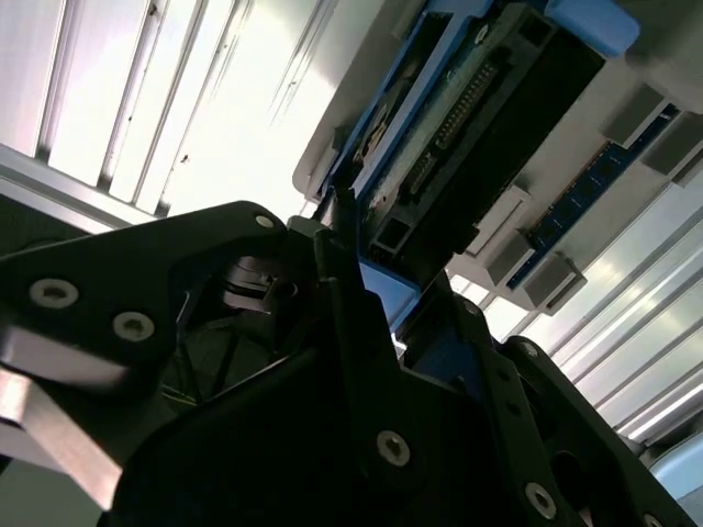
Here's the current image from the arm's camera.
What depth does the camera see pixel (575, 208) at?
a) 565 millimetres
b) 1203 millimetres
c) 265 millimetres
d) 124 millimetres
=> c
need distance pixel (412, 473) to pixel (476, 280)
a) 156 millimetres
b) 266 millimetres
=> b
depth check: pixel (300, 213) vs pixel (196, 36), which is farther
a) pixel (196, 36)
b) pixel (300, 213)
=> b
